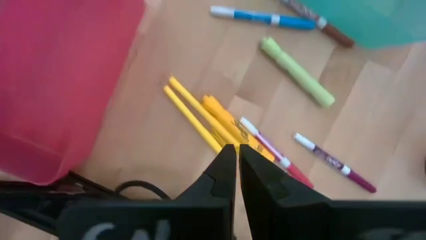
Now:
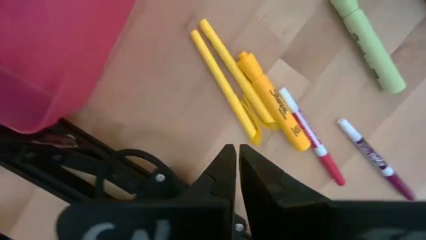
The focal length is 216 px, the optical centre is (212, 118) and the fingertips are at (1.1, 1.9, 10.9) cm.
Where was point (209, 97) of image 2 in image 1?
[186, 135]
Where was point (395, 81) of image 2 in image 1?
[326, 97]
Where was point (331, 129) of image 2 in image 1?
[290, 143]
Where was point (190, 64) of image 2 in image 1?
[167, 111]
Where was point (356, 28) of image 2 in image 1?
[285, 65]
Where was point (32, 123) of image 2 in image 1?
[48, 176]
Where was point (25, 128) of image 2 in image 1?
[42, 180]
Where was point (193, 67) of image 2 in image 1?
[169, 113]
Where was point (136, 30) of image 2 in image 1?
[122, 93]
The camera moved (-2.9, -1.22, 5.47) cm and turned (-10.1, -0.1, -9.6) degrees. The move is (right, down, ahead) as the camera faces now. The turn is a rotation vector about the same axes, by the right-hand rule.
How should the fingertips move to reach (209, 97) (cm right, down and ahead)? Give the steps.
Same point in image 1: (186, 135)
Lens distortion: small
Corrected for the turn = (186, 135) rotated by (10.1, 0.1, 9.6) degrees = (187, 92)
Parallax in x = 187 − 209 = -22 px
Pixels from centre = 187 − 212 = -25 px
Depth = (focal length × move right − pixels from centre × move ahead) ÷ parallax = (216 × (-2.9) − (-25) × 5.47) ÷ (-22) = (-626.4 − (-136.75)) ÷ (-22) = -489.65 ÷ (-22) = 22.3 cm
Right of the camera = (x − centre x) × depth ÷ focal length = (209 − 212) × 22.3 ÷ 216 = -0.3 cm
Down from the camera = (y − centre y) × depth ÷ focal length = (97 − 118) × 22.3 ÷ 216 = -2.2 cm
Offset = (right, down, depth) − fingertips = (-0.3, -2.2, 22.3) − (1.1, 1.9, 10.9) = (-1.4, -4.1, 11.4) cm
Is that point where the fingertips would close? no
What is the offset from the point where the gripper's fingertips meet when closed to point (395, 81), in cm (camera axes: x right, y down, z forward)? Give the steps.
Same point in image 1: (326, 97)
Lens distortion: small
Corrected for the turn = (326, 97) rotated by (10.1, 0.1, 9.6) degrees = (335, 78)
Parallax in x = 335 − 395 = -60 px
Pixels from centre = 335 − 212 = 123 px
Depth = (focal length × move right − pixels from centre × move ahead) ÷ parallax = (216 × (-2.9) − 123 × 5.47) ÷ (-60) = (-626.4 − 672.81) ÷ (-60) = -1299.21 ÷ (-60) = 21.7 cm
Right of the camera ≈ 18.7 cm
Down from the camera ≈ -3.8 cm
Offset = (right, down, depth) − fingertips = (18.7, -3.8, 21.7) − (1.1, 1.9, 10.9) = (17.6, -5.7, 10.8) cm
Is that point where the fingertips would close? no
